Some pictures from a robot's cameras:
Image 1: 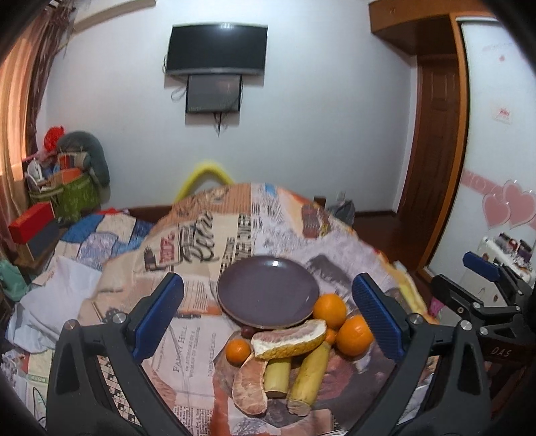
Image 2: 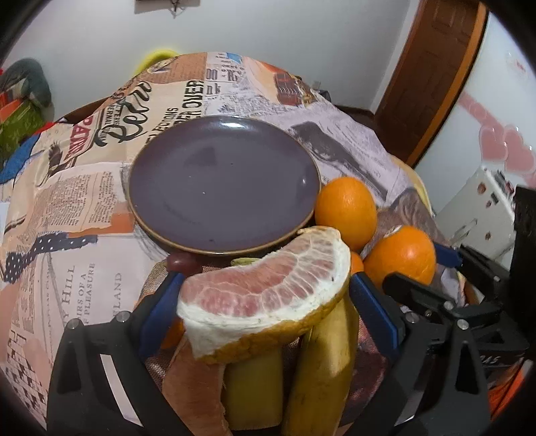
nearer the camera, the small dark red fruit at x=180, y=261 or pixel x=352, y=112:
The small dark red fruit at x=180, y=261
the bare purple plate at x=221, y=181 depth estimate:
0.2 metres
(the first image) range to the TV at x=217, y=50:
1.1 metres
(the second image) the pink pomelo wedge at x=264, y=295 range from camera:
0.1 metres
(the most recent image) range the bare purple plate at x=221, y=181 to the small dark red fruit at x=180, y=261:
0.1 metres
